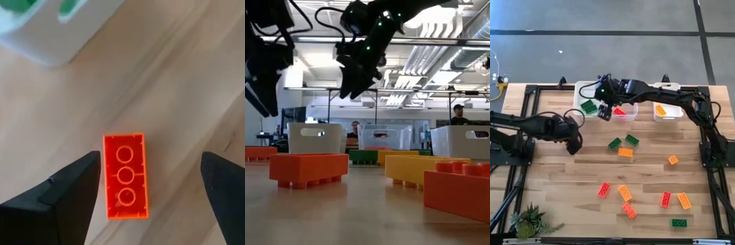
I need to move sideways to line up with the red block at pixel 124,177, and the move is 1.8 centimetres to the left.
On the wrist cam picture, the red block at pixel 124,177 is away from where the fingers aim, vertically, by 4.2 centimetres down.
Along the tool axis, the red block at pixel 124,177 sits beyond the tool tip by 5.0 centimetres.
